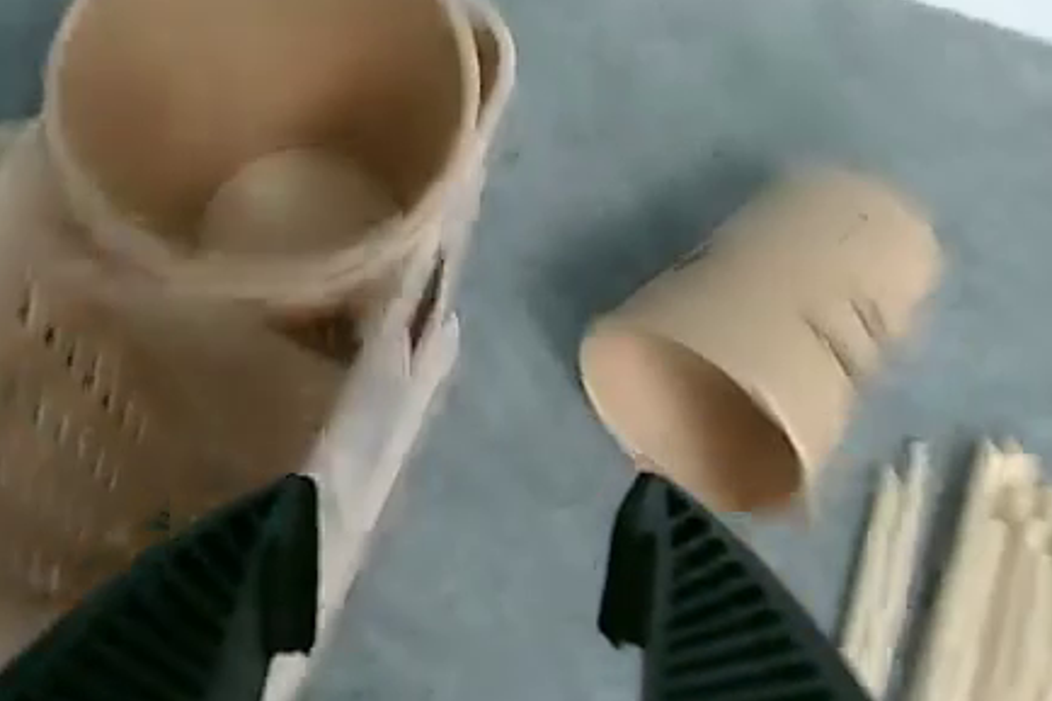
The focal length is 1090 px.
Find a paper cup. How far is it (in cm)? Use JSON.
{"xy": [694, 401], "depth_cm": 33.5}
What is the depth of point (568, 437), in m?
0.34
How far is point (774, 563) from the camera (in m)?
0.32
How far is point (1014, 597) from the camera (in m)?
0.32
